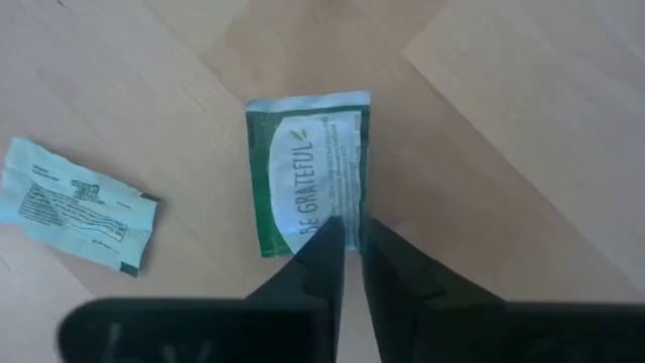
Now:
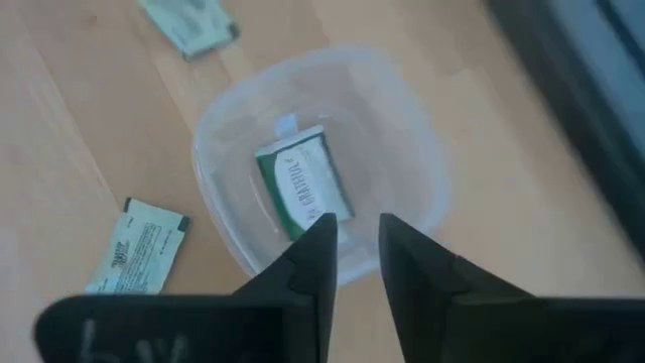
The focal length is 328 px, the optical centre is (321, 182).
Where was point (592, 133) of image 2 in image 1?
out of view
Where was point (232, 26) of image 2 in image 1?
out of view
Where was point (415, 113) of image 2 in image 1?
out of view
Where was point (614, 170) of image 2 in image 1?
out of view
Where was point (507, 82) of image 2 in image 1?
out of view
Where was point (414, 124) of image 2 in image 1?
out of view
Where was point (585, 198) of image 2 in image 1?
out of view
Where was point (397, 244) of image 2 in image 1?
on the gripper
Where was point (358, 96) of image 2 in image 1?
out of view
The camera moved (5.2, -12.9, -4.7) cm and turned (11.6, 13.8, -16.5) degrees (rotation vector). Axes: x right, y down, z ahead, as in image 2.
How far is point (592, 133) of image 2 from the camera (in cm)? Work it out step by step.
Match in image 1: out of view, so can't triangulate
Depth ≈ 18.3 cm
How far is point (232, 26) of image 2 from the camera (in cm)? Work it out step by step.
Match in image 1: out of view, so can't triangulate
Depth ≈ 17.7 cm
